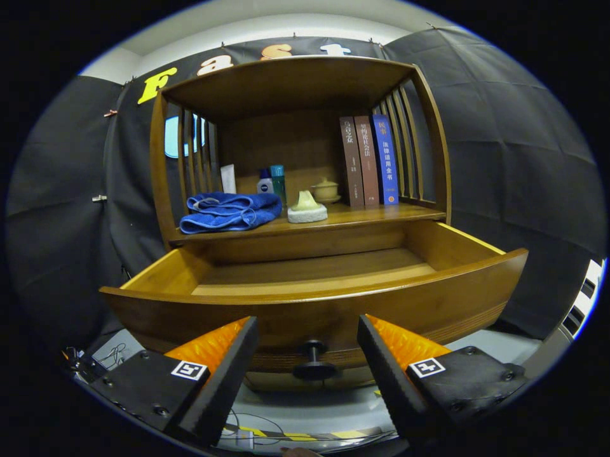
Relative to the camera, is the folded blue towel at x=229, y=211 nearer than the wooden drawer at x=316, y=298? Return a boolean.
=> False
what is the distance from camera to the white tube at x=228, y=178 minus the distance to the white dish at x=307, y=207
Reply in plain English.
=> Something like 21.2 centimeters.
Can you tell me whether the lidded cup at x=326, y=189 or the point at x=419, y=357 is closer to the camera? Reply in plain English.
=> The point at x=419, y=357 is nearer the lens.
is the point at x=394, y=211 more distant from the lens than the point at x=186, y=320
Return a boolean.
=> True
